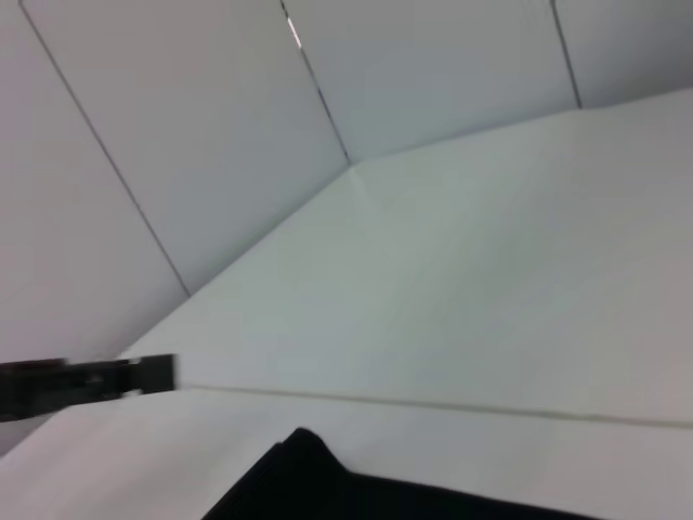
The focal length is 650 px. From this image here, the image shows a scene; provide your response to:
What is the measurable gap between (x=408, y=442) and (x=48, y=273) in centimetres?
54.2

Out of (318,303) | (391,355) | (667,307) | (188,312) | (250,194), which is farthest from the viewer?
(250,194)

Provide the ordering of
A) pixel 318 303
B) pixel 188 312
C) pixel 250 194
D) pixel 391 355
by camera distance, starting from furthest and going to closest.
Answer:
pixel 250 194 > pixel 188 312 > pixel 318 303 > pixel 391 355

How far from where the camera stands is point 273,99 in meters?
1.028

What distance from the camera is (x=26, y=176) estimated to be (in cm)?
76.8

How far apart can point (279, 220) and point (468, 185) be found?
1.125ft

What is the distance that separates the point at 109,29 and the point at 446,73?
1.524ft

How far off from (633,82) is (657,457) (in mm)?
644

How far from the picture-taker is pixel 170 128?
2.959 ft

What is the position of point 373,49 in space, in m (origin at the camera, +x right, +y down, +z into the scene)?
(0.031, -0.325, 1.002)

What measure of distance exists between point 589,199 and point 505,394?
28.5cm

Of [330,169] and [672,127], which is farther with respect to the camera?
[330,169]

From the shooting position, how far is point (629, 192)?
618 mm

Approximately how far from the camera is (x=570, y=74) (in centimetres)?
88.6

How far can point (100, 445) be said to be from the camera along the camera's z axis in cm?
61.3

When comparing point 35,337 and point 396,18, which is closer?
point 35,337

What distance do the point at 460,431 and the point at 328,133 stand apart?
2.529 feet

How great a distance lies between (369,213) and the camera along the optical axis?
884 millimetres

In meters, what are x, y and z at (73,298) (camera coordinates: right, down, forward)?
(-0.340, 0.044, 0.805)

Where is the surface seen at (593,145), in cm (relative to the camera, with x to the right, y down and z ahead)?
(27.7, -13.5, 76.1)

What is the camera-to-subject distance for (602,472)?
345mm

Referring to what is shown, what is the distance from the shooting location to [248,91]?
0.995 m

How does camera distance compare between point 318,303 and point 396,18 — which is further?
point 396,18
